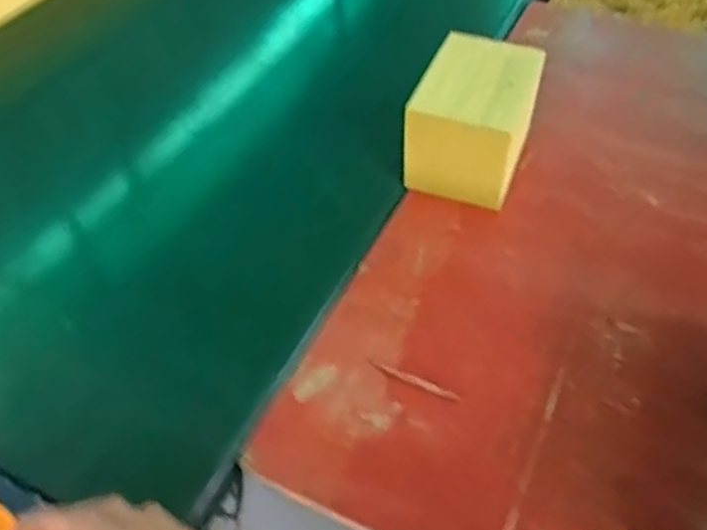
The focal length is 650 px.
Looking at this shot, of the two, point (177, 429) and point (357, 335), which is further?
point (177, 429)

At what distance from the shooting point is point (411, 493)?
0.53 meters

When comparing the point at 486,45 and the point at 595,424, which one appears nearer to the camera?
the point at 595,424

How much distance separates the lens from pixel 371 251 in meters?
0.68

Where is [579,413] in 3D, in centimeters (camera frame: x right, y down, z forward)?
(20.1, 13.2, 57.4)

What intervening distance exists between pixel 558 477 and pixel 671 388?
0.15m

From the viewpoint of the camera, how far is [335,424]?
22.55 inches

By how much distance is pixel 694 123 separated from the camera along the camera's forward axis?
2.979ft

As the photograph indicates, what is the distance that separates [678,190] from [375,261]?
370 millimetres

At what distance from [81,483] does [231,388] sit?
17.8 cm

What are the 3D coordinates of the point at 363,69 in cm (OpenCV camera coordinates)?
(1.7, -32.5, 107.2)

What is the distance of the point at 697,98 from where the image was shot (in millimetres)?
883

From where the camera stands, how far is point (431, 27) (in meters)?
1.04

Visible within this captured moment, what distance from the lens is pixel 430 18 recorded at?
3.442ft

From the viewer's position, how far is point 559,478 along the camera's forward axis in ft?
1.75

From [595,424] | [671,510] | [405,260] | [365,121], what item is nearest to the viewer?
[671,510]

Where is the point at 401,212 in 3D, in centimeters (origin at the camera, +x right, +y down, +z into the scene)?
(5.3, -5.8, 71.6)

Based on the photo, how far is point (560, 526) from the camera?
50.6 cm

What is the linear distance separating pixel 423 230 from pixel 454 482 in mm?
284

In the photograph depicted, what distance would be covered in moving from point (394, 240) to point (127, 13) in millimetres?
761

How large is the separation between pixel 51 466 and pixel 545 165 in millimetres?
639

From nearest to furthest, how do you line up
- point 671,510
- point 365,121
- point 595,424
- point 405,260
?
point 671,510, point 595,424, point 405,260, point 365,121
